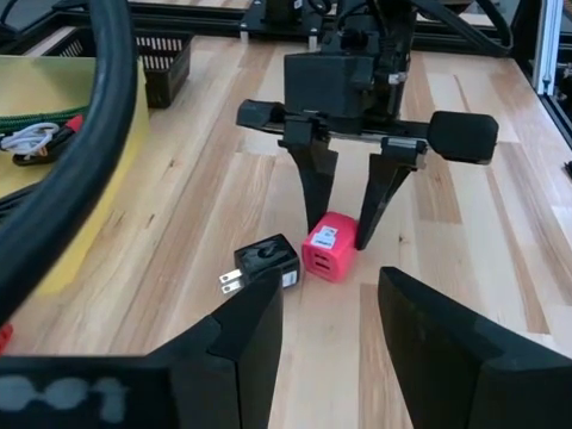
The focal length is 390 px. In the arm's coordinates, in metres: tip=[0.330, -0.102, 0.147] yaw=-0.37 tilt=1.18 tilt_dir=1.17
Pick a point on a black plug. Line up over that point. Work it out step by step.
Black plug: at (268, 255)
Where the gripper would land: below the image
Offset right in the image ≈ -0.025 m
Offset up in the image ≈ 0.114 m
Image right, in the arm's axes = (cos(yaw), sin(yaw)) = (cos(-0.37), sin(-0.37)) = (0.932, -0.362)
Image up, in the arm's axes = (-sin(yaw), cos(yaw)) = (0.362, 0.932)
Move = offset right × image right + offset up × image up = -0.025 × (0.932, -0.362) + 0.114 × (0.362, 0.932) = (0.018, 0.115) m
Goal = tip + move = (0.330, -0.102) + (0.018, 0.115) = (0.348, 0.013) m
Length of the move = √(0.018² + 0.115²) = 0.116 m
Lined up before the move (within 0.02 m)? 0.116 ≥ 0.02, so no
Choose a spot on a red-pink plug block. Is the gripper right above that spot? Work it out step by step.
Red-pink plug block: at (329, 252)
Where the gripper would land: below the image
Offset right in the image ≈ 0.018 m
Offset up in the image ≈ 0.117 m
Image right, in the arm's axes = (cos(yaw), sin(yaw)) = (cos(-0.37), sin(-0.37)) = (0.932, -0.362)
Image up, in the arm's axes = (-sin(yaw), cos(yaw)) = (0.362, 0.932)
Move = offset right × image right + offset up × image up = 0.018 × (0.932, -0.362) + 0.117 × (0.362, 0.932) = (0.059, 0.103) m
Goal = tip + move = (0.330, -0.102) + (0.059, 0.103) = (0.389, 0.001) m
Length of the move = √(0.059² + 0.103²) = 0.119 m
Lined up (within 0.02 m)? 0.119 ≥ 0.02, so no
